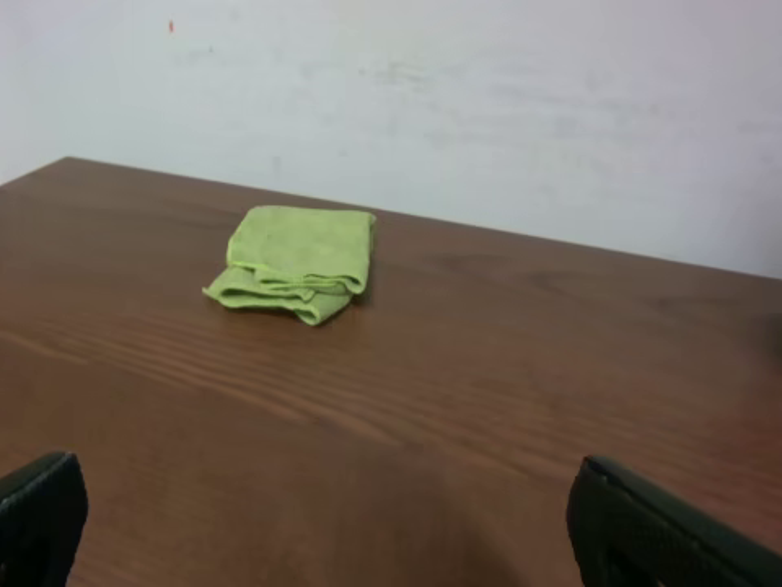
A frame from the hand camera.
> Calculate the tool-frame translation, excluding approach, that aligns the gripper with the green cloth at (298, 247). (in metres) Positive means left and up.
(+0.022, -0.090)
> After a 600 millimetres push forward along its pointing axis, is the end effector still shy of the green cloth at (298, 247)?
No
